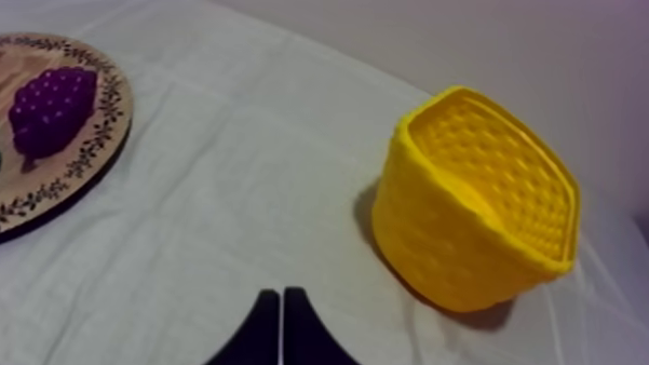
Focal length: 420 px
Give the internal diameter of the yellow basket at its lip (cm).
21
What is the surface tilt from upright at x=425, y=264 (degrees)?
5
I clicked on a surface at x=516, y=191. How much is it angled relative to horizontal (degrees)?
80
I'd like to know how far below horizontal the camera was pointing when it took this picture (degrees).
40
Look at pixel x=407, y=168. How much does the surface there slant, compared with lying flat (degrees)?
81
